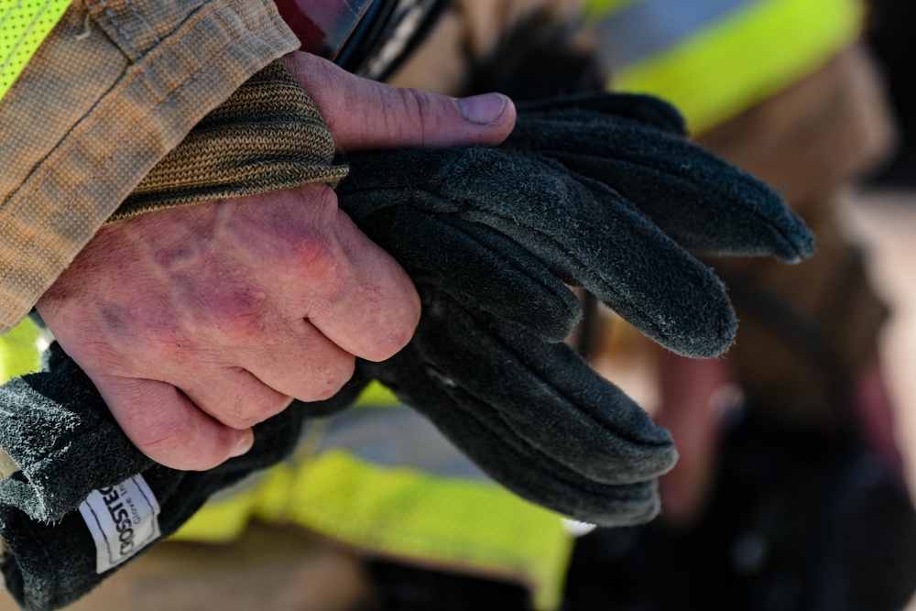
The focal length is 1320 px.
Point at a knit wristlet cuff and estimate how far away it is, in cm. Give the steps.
Position in the image: (244, 149)
Opposite edges: (108, 219), (321, 116)
Apparent size = √((321 - 108)² + (219 - 116)²) = 237 px
True size ≈ 7.8 cm
Depth = focal length · true size / apparent size = 1320 · 7.8 / 237 = 43.4 cm
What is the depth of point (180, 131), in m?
0.42
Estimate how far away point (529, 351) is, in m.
0.48
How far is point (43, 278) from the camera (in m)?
0.43
